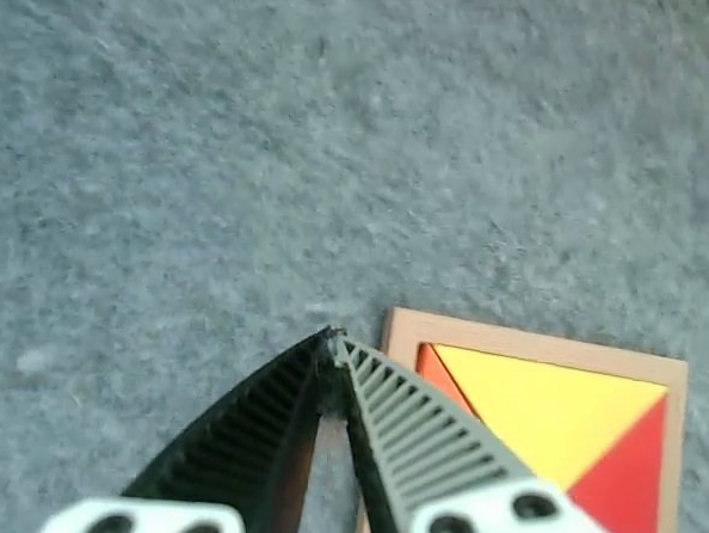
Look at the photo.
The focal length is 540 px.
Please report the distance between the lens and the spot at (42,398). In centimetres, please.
15.7 cm.
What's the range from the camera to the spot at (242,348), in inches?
6.8 in.
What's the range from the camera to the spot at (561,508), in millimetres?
74 mm.
